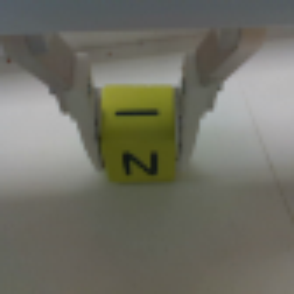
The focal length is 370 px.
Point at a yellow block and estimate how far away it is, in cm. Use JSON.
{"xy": [145, 145], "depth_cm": 17.0}
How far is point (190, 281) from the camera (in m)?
0.160
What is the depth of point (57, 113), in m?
0.217
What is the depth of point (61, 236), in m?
0.174
